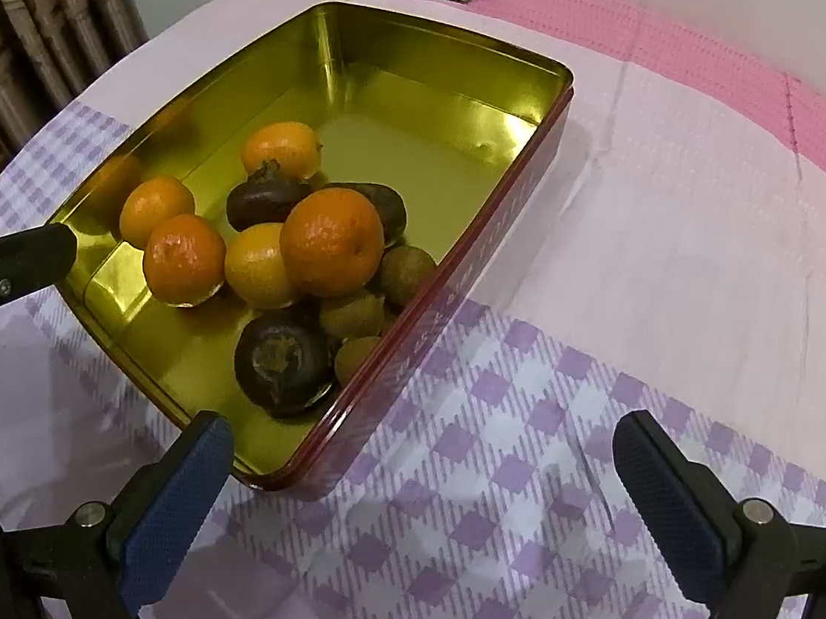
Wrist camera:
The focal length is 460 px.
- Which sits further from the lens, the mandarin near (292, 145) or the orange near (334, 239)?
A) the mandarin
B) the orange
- A
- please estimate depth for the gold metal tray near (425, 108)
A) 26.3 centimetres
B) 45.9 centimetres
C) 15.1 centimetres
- A
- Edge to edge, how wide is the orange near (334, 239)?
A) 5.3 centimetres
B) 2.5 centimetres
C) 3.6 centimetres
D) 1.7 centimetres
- C
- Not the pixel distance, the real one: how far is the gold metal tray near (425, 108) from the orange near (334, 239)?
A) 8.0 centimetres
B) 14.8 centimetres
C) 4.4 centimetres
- B
